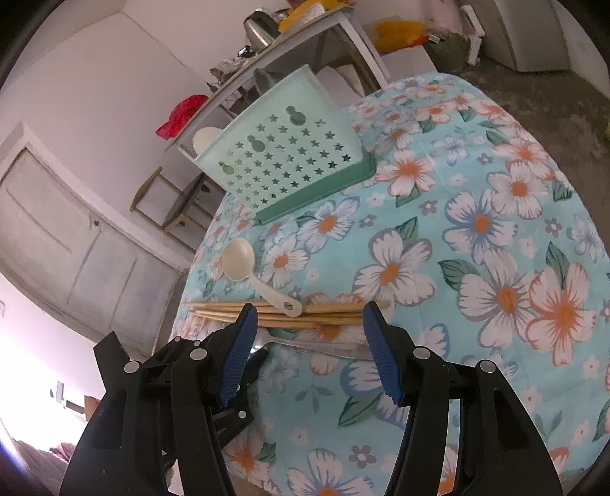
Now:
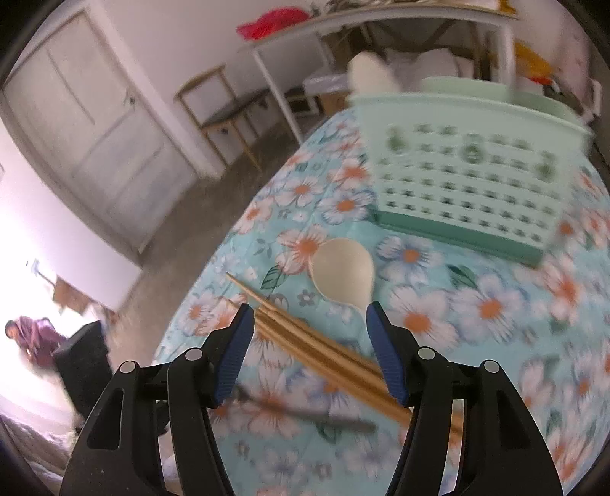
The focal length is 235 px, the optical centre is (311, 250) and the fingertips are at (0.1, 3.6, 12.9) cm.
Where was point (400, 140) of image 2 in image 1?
[227, 166]
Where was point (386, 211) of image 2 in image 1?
[257, 212]
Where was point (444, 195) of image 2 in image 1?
[270, 179]
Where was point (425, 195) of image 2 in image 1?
[263, 187]
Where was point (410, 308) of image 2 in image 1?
[276, 256]
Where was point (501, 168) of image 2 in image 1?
[277, 139]
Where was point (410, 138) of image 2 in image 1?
[230, 161]
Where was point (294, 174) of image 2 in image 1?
[214, 224]
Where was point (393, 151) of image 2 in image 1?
[229, 174]
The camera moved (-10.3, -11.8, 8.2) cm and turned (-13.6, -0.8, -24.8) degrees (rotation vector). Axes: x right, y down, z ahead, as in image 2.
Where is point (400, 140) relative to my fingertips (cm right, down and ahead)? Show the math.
Match in image 1: (227, 166)
Lens distortion: too large to triangulate
Estimated depth ≈ 15.5 cm
Right of the camera ≈ 6.7 cm
Down from the camera ≈ -8.3 cm
Offset = (right, down, depth) - fingertips = (6.7, -8.3, 15.5) - (0.1, 3.6, 12.9) = (6.6, -11.9, 2.6) cm
Would closing now pinch that exact spot? no
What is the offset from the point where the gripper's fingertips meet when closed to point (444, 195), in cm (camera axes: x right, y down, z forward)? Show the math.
Match in image 1: (270, 179)
Lens distortion: too large to triangulate
Estimated depth ≈ 17.0 cm
Right of the camera ≈ 11.1 cm
Down from the camera ≈ -4.6 cm
Offset = (right, down, depth) - fingertips = (11.1, -4.6, 17.0) - (0.1, 3.6, 12.9) = (11.0, -8.2, 4.1) cm
Would closing now pinch that exact spot? no
